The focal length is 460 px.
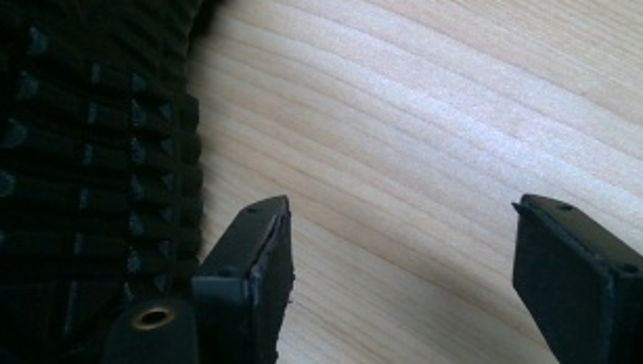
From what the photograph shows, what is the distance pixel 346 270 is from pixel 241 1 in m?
0.104

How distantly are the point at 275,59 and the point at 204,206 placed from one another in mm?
56

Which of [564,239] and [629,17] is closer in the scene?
[564,239]

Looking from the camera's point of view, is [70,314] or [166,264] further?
[166,264]

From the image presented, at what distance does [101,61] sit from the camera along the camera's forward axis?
0.115 metres

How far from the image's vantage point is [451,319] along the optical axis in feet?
0.421

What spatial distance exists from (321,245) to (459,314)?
4.6cm

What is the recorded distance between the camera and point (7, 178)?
9.4cm

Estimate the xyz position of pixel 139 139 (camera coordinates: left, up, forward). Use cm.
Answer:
(4.7, 1.1, 12.5)

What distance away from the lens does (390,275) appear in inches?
5.31

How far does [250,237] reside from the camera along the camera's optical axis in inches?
3.21

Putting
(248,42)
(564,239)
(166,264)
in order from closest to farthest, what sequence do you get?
(564,239) < (166,264) < (248,42)

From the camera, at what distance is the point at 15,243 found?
93 mm

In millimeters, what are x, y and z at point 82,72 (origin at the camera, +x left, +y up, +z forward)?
(53, 25, 108)

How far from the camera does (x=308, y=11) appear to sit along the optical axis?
0.164 metres

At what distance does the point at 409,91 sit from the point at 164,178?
0.262 feet

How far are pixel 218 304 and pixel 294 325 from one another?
0.074m

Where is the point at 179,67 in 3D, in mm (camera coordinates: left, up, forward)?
(42, 34, 141)

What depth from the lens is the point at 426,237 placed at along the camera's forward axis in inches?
5.34

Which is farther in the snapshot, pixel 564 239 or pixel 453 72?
pixel 453 72

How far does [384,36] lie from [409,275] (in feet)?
0.265

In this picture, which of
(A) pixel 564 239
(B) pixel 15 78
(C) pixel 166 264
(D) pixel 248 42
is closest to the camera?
(A) pixel 564 239

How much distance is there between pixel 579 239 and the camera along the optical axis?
0.073 m
